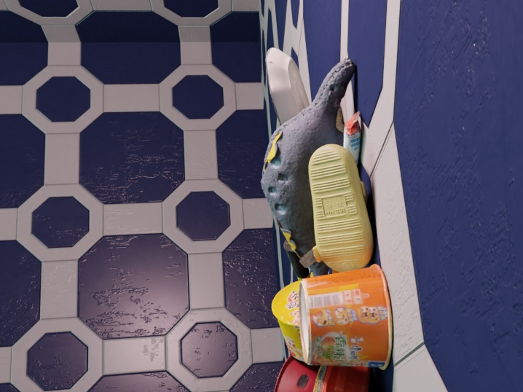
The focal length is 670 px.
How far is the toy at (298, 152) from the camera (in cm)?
106.1
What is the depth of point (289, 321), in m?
1.212
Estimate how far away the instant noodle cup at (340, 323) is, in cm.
94.0
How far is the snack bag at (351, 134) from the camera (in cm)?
102.3
